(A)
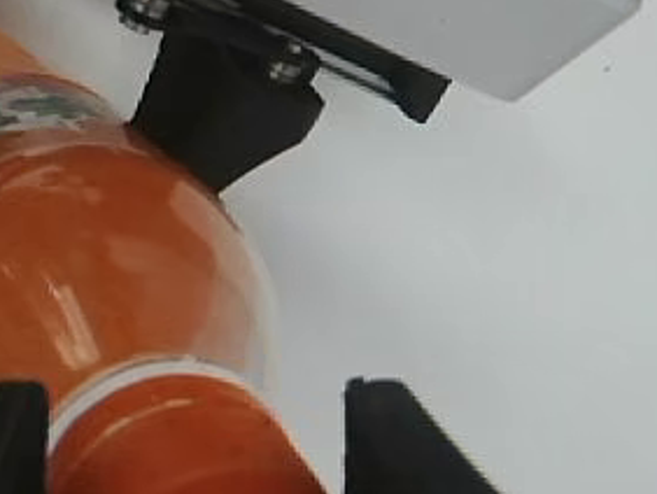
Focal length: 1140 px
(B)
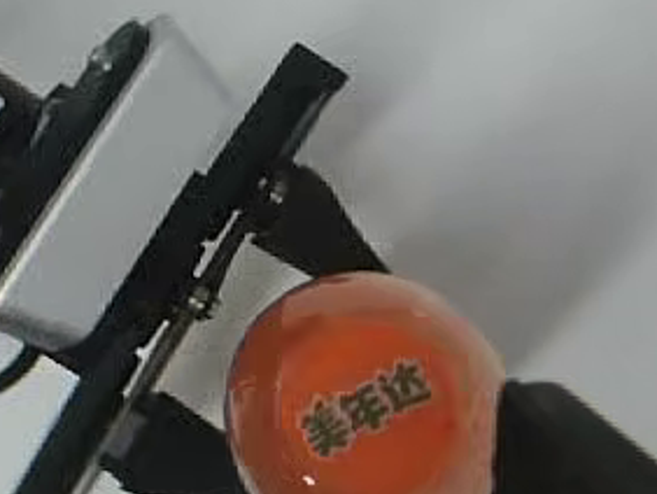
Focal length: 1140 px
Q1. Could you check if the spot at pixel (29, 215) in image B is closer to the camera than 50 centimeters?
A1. Yes

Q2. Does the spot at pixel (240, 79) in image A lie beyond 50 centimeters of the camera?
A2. No

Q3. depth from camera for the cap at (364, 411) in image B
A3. About 18.3 centimeters

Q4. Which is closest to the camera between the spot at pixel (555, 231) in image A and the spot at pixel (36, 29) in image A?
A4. The spot at pixel (36, 29) in image A

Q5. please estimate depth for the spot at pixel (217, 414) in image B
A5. About 41.6 centimeters

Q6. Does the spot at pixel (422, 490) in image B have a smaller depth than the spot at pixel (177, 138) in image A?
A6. Yes

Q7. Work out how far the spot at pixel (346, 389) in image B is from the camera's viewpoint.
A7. About 18.4 centimeters

